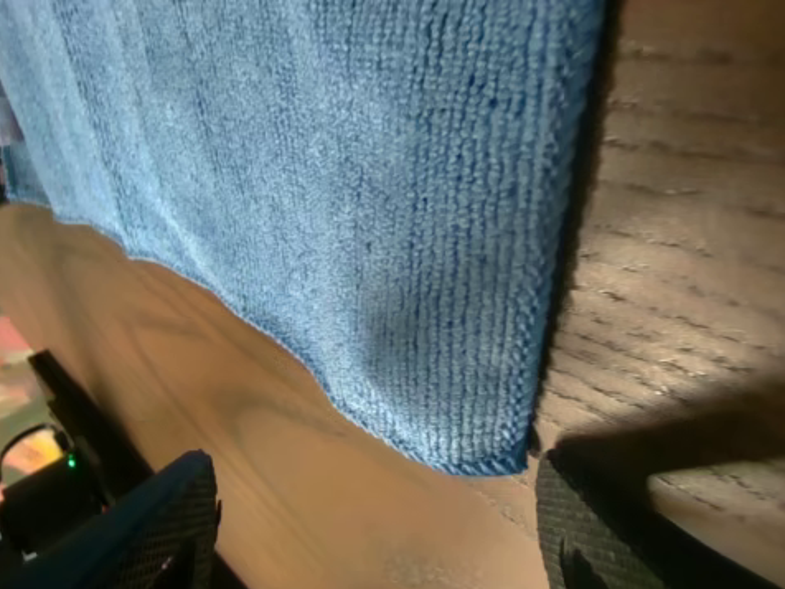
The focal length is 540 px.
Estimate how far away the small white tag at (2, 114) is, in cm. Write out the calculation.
Real span: about 2.2 cm
Edge pixels: (0, 97), (7, 145)
Span in the image = sqrt((7 - 0)^2 + (145 - 97)^2) = 49 px
Depth = focal length * real span / span in the image = 540 * 2.2 / 49 = 24.2 cm
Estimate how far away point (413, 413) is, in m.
0.10
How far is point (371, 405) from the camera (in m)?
0.11
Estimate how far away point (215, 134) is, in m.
0.13
